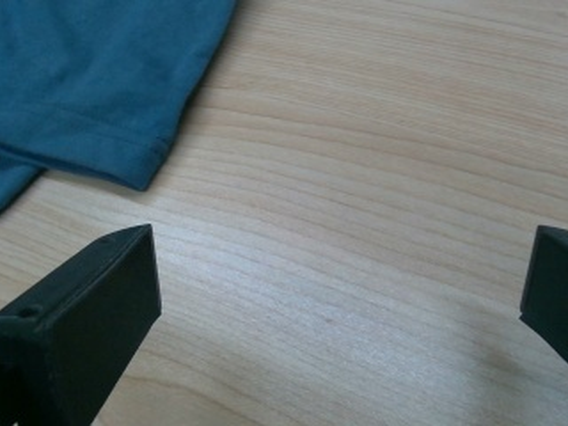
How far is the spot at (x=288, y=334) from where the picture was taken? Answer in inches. The estimated depth of the spot at (x=288, y=334) from the camera is 4.8 in.
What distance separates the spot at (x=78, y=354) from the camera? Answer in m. The camera is separated from the spot at (x=78, y=354) by 0.064 m.
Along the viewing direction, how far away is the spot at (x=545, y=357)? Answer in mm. The estimated depth of the spot at (x=545, y=357) from the camera is 104 mm.
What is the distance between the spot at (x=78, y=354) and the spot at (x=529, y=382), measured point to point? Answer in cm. The spot at (x=78, y=354) and the spot at (x=529, y=382) are 11.0 cm apart.
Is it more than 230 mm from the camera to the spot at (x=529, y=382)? Nope.
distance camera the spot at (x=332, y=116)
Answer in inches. From the lens, the spot at (x=332, y=116) is about 6.5 in away.
